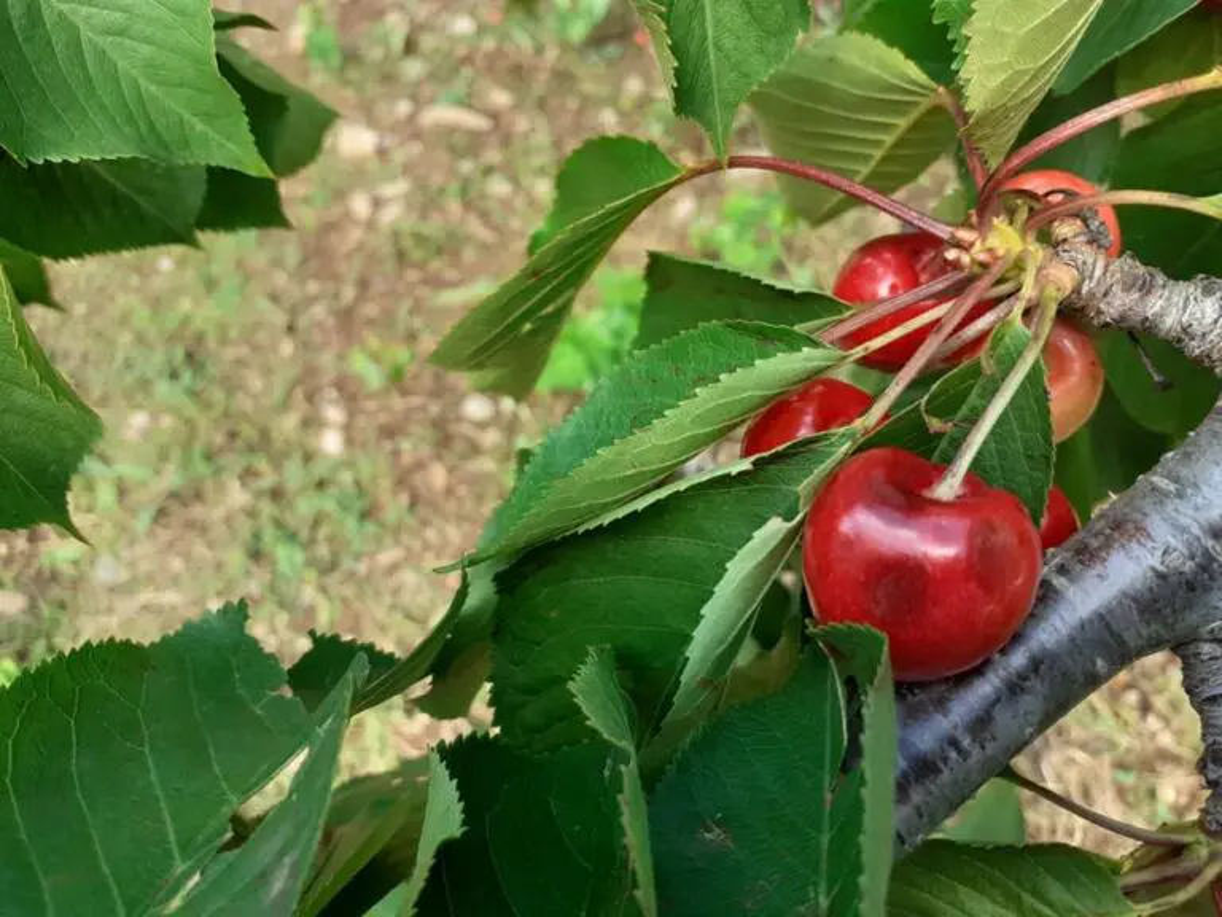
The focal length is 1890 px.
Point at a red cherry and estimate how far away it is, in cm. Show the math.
Position in the image: (920, 562)
Edges: (815, 502), (1022, 620)
Span in pixels = √((1022 - 815)² + (620 - 502)²) = 238 px
True span ≈ 2.5 cm
Distance = focal length · true span / span in pixels = 1890 · 2.5 / 238 = 19.9 cm
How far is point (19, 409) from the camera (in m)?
0.217
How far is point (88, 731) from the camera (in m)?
0.199
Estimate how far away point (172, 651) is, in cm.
20.7
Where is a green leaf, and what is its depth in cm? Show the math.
Position in the image: (651, 424)
Edges: (476, 554), (797, 331)
Span in pixels = √((797 - 476)² + (554 - 331)²) = 391 px
True span ≈ 4.4 cm
Distance = focal length · true span / span in pixels = 1890 · 4.4 / 391 = 21.3 cm
